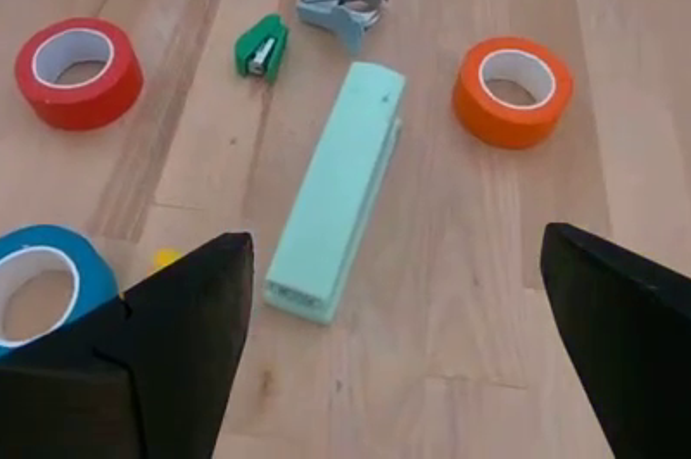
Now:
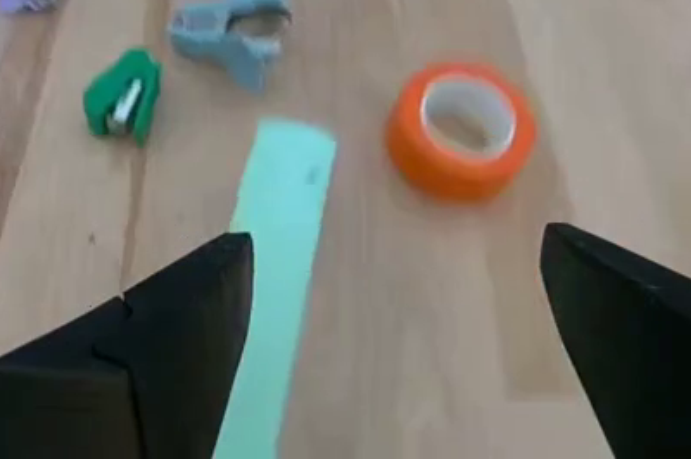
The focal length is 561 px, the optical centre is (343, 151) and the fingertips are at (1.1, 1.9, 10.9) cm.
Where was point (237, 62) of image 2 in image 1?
[344, 30]
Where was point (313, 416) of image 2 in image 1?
[365, 292]
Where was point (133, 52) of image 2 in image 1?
[270, 18]
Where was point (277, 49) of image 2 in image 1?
[375, 21]
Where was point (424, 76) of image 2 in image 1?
[484, 46]
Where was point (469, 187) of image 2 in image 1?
[512, 135]
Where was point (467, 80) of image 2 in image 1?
[519, 51]
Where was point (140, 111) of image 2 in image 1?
[272, 59]
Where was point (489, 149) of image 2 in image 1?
[532, 105]
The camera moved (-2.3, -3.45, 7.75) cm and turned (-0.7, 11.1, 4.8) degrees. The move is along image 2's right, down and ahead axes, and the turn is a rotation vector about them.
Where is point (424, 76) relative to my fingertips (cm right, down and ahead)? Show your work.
In image 1: (484, 46)
Lens distortion: small
With the camera's turn undone = (484, 46) rotated by (0.7, -11.1, -4.8) degrees = (364, 35)
Disparity in x = 364 - 424 = -60 px
Pixels from centre = 364 - 343 = 21 px
Depth = (focal length · move right - pixels from centre · move ahead) / disparity = (561 · (-2.3) - 21 · 7.75) / (-60) = (-1290.3 - 162.75) / (-60) = -1453.05 / (-60) = 24.2 cm
Right of the camera = (x - centre x) · depth / focal length = (424 - 343) · 24.2 / 561 = 3.5 cm
Down from the camera = (y - centre y) · depth / focal length = (76 - 151) · 24.2 / 561 = -3.2 cm
Offset = (right, down, depth) - fingertips = (3.5, -3.2, 24.2) - (1.1, 1.9, 10.9) = (2.4, -5.1, 13.3) cm
Would closing now pinch that exact spot? no
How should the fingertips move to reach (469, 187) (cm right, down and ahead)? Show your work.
In image 1: (512, 135)
Lens distortion: small
With the camera's turn undone = (512, 135) rotated by (0.7, -11.1, -4.8) degrees = (397, 120)
Disparity in x = 397 - 469 = -72 px
Pixels from centre = 397 - 343 = 54 px
Depth = (focal length · move right - pixels from centre · move ahead) / disparity = (561 · (-2.3) - 54 · 7.75) / (-72) = (-1290.3 - 418.5) / (-72) = -1708.8 / (-72) = 23.7 cm
Right of the camera = (x - centre x) · depth / focal length = (469 - 343) · 23.7 / 561 = 5.3 cm
Down from the camera = (y - centre y) · depth / focal length = (187 - 151) · 23.7 / 561 = 1.5 cm
Offset = (right, down, depth) - fingertips = (5.3, 1.5, 23.7) - (1.1, 1.9, 10.9) = (4.2, -0.4, 12.8) cm
Would closing now pinch that exact spot? no
